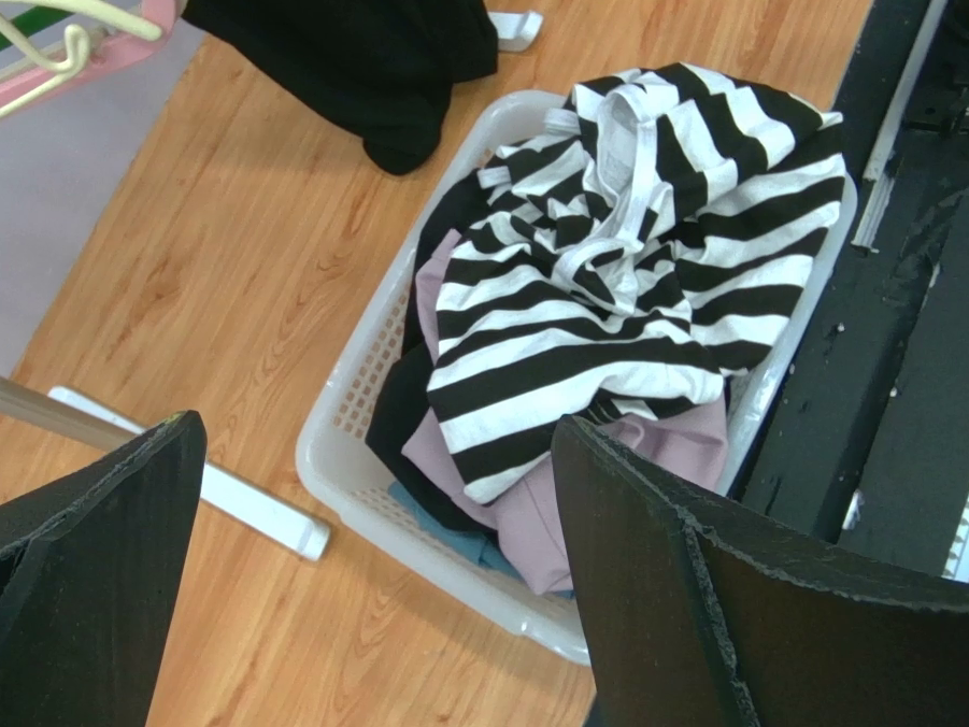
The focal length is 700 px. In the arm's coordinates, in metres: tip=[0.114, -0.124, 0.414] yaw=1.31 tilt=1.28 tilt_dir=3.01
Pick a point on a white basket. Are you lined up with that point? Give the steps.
White basket: at (345, 478)
Where the gripper would land, going straight down: (609, 570)
Error right in the picture ≈ -0.169 m
Error up in the picture ≈ 0.062 m
Picture right, in the arm's axes = (cos(yaw), sin(yaw)) = (cos(1.31), sin(1.31)) = (0.258, 0.966)
Picture up, in the arm's axes = (-sin(yaw), cos(yaw)) = (-0.966, 0.258)
Move = error right × picture right + error up × picture up = -0.169 × (0.258, 0.966) + 0.062 × (-0.966, 0.258) = (-0.103, -0.147) m
Target = tip + move = (0.114, -0.124) + (-0.103, -0.147) = (0.011, -0.271) m
Distance to move = √((-0.103)² + (-0.147)²) = 0.179 m
Lined up (within 0.02 m)? 0.179 ≥ 0.02, so no
